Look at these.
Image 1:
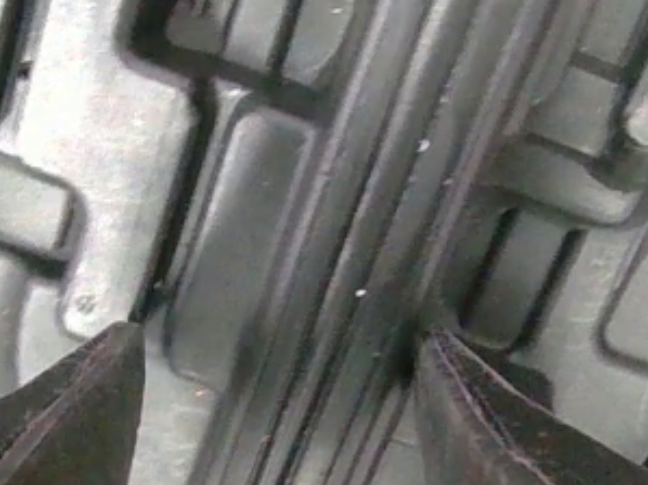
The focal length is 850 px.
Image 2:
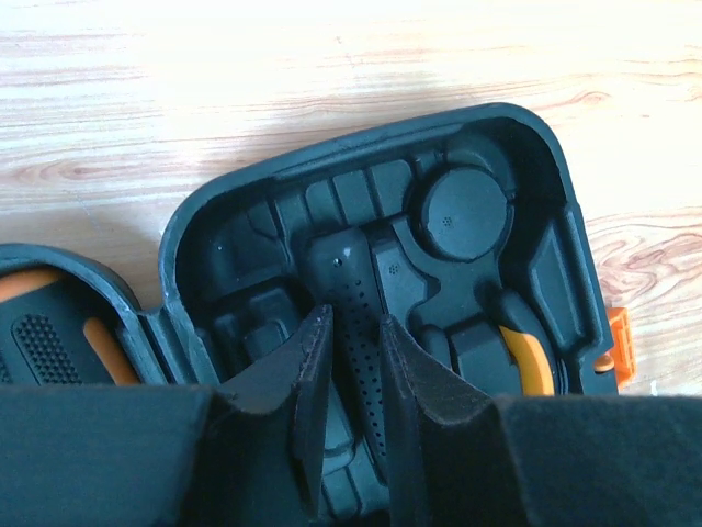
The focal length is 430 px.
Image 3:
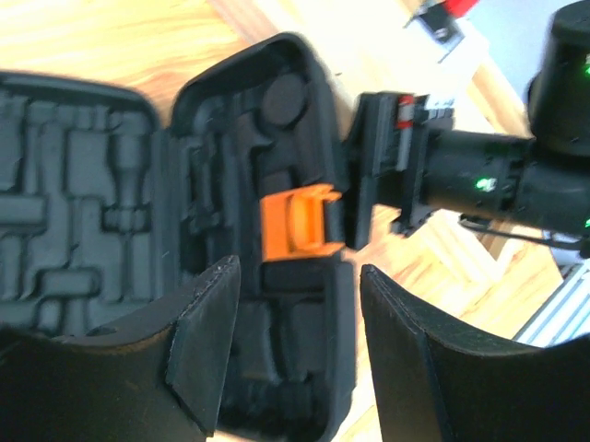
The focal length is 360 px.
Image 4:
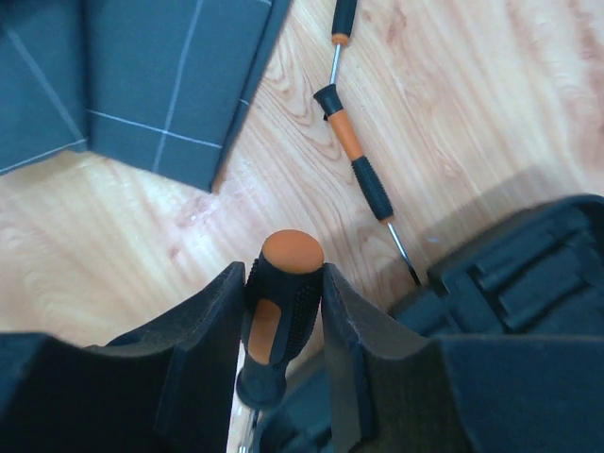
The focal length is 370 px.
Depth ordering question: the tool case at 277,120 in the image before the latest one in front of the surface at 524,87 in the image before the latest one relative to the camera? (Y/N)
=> Y.
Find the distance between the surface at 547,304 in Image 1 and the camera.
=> Approximately 15 centimetres.
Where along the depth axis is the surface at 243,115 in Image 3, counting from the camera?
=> Looks like 26 centimetres.
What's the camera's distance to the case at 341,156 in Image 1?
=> It's roughly 14 centimetres from the lens.
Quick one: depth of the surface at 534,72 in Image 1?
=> 13 centimetres.
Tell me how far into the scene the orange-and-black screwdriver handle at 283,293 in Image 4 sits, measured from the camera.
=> 13 centimetres from the camera.
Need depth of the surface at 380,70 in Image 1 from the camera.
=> It's about 13 centimetres away.
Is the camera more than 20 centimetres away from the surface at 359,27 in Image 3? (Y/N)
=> Y.
